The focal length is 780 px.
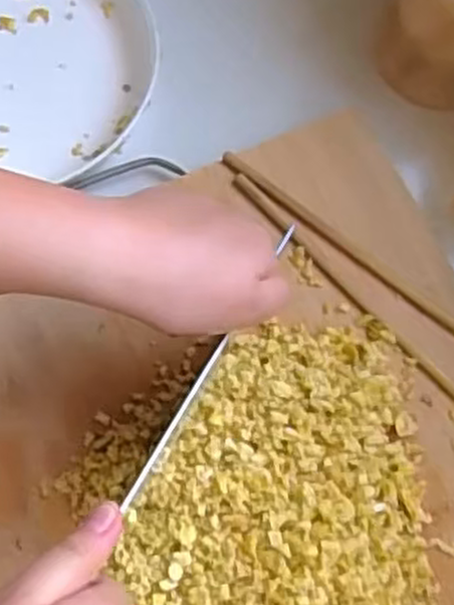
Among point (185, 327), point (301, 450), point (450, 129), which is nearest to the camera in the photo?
point (185, 327)

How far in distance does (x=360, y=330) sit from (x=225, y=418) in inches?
4.05

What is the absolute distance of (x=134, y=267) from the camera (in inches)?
12.90

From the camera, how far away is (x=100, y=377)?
0.47m

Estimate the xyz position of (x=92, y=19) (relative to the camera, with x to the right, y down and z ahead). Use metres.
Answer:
(-0.096, -0.202, 0.539)

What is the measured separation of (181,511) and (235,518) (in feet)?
0.10

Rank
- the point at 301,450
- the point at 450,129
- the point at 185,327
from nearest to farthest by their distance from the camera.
the point at 185,327, the point at 301,450, the point at 450,129

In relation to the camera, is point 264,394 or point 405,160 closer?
point 264,394

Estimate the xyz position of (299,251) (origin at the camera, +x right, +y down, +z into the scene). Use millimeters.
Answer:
(46, -33, 490)

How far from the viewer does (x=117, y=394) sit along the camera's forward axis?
1.531ft

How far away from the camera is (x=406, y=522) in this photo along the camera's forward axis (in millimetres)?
455

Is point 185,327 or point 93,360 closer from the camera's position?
point 185,327

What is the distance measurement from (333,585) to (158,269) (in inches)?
8.17

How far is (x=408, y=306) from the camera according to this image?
0.49 m

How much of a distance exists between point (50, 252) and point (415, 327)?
0.26 m

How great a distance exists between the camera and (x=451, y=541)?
46.1cm

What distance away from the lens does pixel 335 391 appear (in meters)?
0.45

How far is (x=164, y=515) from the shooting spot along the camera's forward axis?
443 mm

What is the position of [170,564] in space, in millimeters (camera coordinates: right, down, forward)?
(-31, 141, 436)

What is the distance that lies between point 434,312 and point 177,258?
21.9 centimetres

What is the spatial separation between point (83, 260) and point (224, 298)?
66mm

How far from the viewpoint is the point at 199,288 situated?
0.34 m

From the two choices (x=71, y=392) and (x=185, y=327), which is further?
(x=71, y=392)
